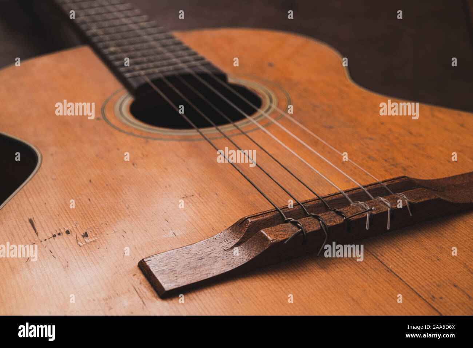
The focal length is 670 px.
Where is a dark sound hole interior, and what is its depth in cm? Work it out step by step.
Position in the image: (175, 121)
Edges: (130, 105), (260, 101)
Size in pixels = √((260 − 130)² + (105 − 101)²) = 130 px
Physical size ≈ 8.5 cm
Distance from the camera = focal length × physical size / size in pixels = 670 × 8.5 / 130 = 43.8 cm
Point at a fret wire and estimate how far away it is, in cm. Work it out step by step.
Position in the image: (165, 62)
Edges: (118, 67), (205, 58)
Size in pixels = √((205 − 118)² + (67 − 58)²) = 87 px
Physical size ≈ 5.8 cm
Distance from the camera = focal length × physical size / size in pixels = 670 × 5.8 / 87 = 44.7 cm
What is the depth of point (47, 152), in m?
0.370
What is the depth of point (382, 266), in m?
0.295
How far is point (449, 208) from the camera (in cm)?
31.6
